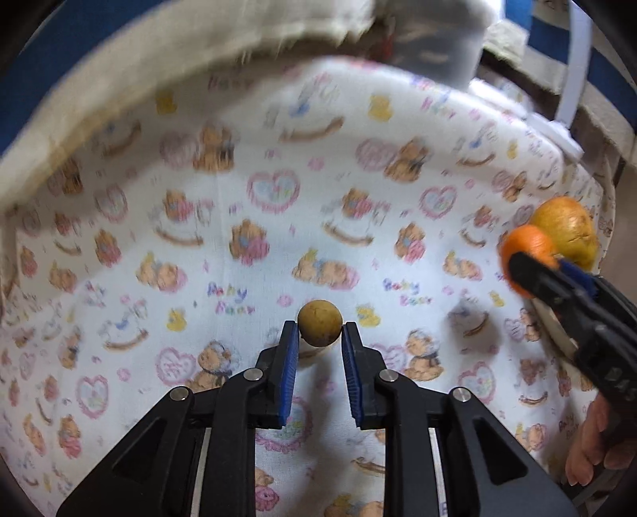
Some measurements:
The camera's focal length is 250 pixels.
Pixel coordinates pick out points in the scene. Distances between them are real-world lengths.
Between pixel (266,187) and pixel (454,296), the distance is 17.1 cm.
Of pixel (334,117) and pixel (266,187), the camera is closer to pixel (334,117).
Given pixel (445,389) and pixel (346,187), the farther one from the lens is pixel (346,187).
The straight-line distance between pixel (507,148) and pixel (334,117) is 15.4 cm.
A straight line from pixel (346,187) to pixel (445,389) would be 15.3 cm long.
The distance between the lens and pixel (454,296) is 18.0 cm.
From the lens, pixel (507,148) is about 14.4 cm away.
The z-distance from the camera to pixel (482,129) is 13.3 cm.
